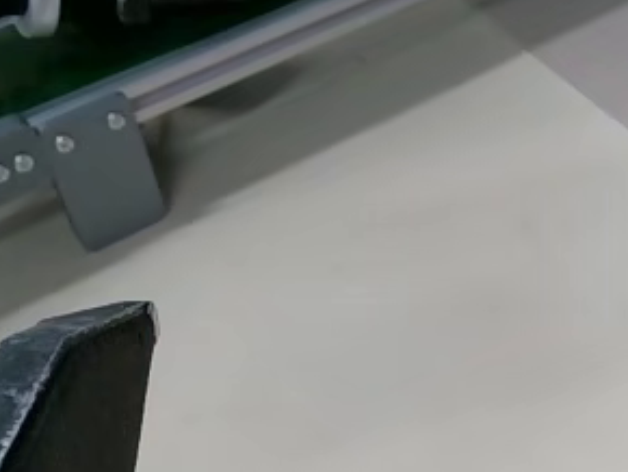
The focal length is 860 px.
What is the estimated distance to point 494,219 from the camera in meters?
0.37

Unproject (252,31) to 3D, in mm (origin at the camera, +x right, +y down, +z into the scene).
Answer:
(-28, -94, 403)

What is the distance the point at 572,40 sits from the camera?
47.6 centimetres

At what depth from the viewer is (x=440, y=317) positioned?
13.10 inches

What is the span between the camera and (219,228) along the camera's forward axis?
0.40 metres

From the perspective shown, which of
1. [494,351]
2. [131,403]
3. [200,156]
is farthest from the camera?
[200,156]

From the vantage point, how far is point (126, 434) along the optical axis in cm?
9.0

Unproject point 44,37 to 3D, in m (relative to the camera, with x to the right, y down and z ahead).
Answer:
(-0.126, -0.093, 0.414)

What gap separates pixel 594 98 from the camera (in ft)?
1.42

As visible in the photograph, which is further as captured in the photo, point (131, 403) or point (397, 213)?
point (397, 213)

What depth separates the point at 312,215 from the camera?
39.4cm

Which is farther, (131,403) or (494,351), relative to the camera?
(494,351)

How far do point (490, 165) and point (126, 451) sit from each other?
33.6 centimetres

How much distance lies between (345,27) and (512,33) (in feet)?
0.39

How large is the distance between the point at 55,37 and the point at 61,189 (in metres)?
0.08

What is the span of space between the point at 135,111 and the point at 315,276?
11.0 centimetres

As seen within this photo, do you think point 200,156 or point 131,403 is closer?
point 131,403

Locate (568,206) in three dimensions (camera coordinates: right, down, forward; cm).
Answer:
(11.3, -1.3, 37.4)

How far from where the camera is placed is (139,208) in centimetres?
40.0

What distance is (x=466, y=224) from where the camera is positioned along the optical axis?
37.4cm

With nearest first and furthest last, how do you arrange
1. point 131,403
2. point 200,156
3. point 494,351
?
point 131,403
point 494,351
point 200,156

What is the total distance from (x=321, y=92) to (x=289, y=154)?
57 millimetres
